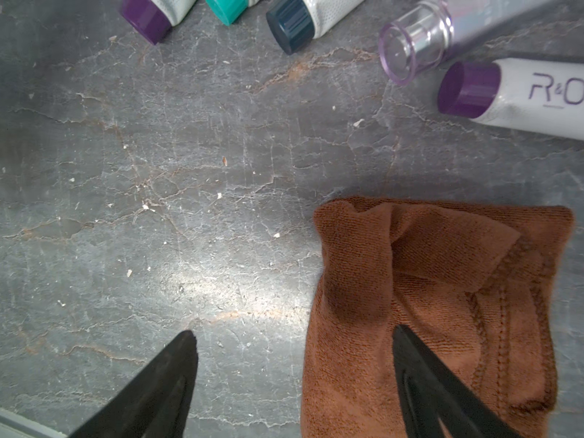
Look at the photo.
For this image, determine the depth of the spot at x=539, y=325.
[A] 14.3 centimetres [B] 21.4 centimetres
[A]
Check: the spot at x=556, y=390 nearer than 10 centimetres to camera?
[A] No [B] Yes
[A]
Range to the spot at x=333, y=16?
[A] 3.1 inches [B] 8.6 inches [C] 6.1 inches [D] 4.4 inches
[C]
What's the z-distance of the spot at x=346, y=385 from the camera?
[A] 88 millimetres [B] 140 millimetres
[B]
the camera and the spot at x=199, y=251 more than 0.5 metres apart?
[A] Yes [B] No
[B]
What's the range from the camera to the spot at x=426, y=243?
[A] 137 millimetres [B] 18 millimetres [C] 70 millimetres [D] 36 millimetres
[A]
